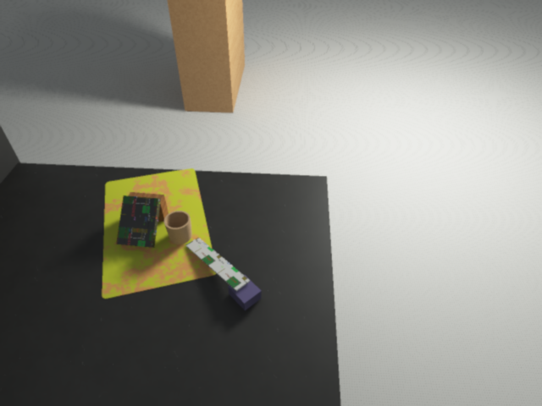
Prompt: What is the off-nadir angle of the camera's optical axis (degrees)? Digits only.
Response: 46

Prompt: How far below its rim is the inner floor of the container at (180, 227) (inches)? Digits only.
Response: 3

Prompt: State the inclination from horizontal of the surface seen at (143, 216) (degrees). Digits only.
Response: 38

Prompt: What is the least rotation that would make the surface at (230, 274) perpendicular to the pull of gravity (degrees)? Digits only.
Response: 9

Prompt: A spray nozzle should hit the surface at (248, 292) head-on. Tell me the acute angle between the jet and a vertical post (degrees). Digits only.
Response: 0

